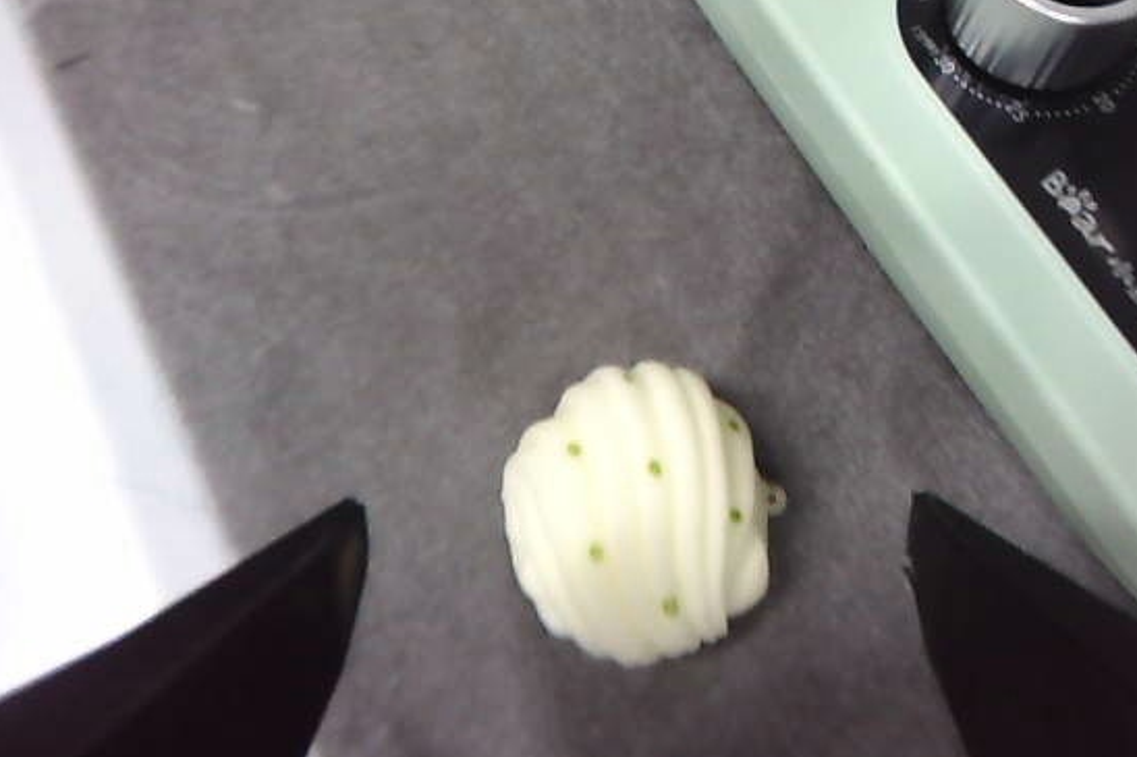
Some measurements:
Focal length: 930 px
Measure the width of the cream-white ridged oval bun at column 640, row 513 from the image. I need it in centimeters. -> about 4.9 cm
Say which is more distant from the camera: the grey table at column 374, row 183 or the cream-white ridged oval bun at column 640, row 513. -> the grey table
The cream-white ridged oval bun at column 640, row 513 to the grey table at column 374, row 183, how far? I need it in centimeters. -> about 11.4 cm
